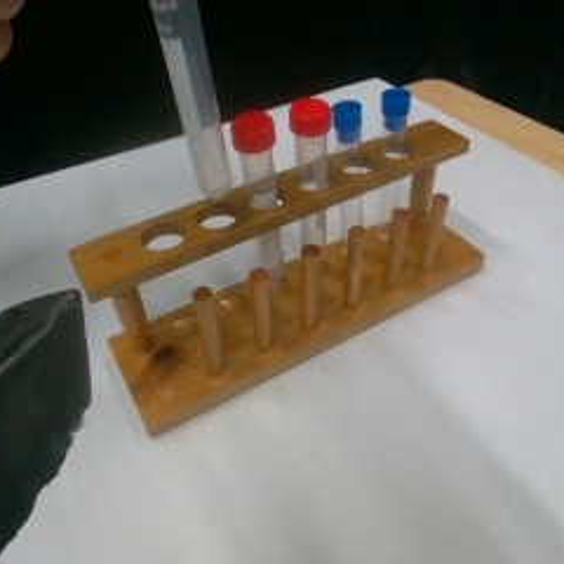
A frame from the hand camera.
Q: Depth-wise, the wooden rack or the red cap seen at x=252, y=125: which comes first?
A: The red cap
Q: To pick up the red cap seen at x=252, y=125, how wide is it across (mm)?
A: 18mm
Q: Estimate how far the red cap seen at x=252, y=125 lies from the wooden rack seen at x=186, y=370 in the physical scene. I need it in mm.
A: 134mm
